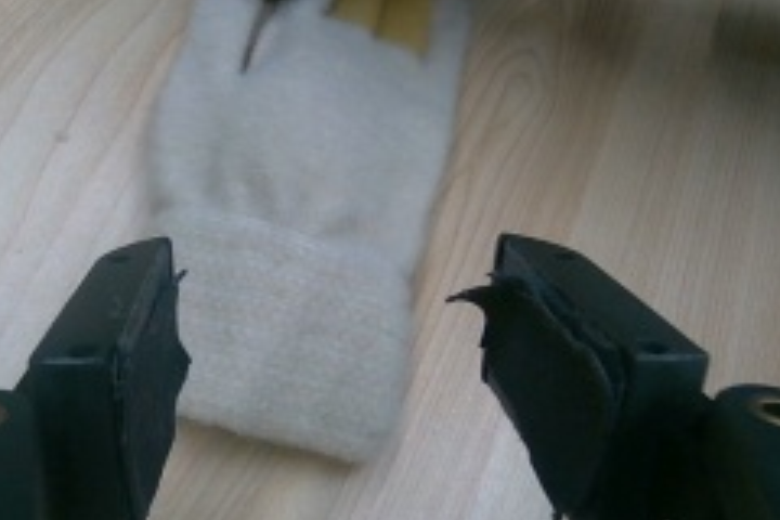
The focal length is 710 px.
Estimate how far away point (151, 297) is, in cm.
9.3
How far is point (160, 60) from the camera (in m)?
0.233
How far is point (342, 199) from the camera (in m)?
0.206
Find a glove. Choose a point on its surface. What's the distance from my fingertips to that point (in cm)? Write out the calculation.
Where the fingertips would meet: pixel (346, 352), depth ~ 11.4 cm
Glove: pixel (303, 193), depth ~ 20.0 cm
Ahead = object depth - fingertip depth = 20.0 - 11.4 = 8.6 cm
Right of the fingertips ~ -0.5 cm
Down from the fingertips ~ -3.9 cm
Total distance = sqrt(ahead**2 + right**2 + down**2) = sqrt(8.6**2 + (-0.5)**2 + (-3.9)**2) = 9.5 cm
